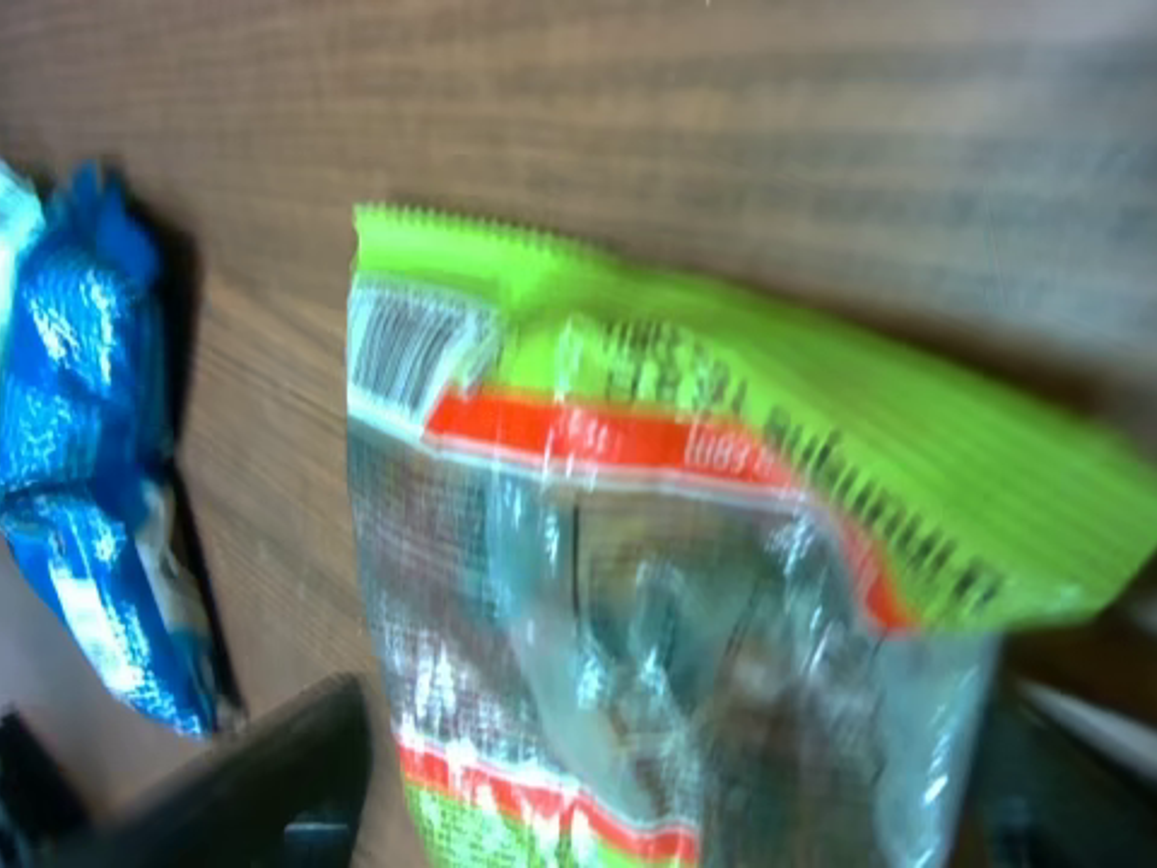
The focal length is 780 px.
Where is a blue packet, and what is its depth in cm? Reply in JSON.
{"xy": [83, 449], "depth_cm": 21.9}
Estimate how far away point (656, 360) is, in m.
0.10
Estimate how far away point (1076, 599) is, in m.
0.08
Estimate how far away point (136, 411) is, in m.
0.22
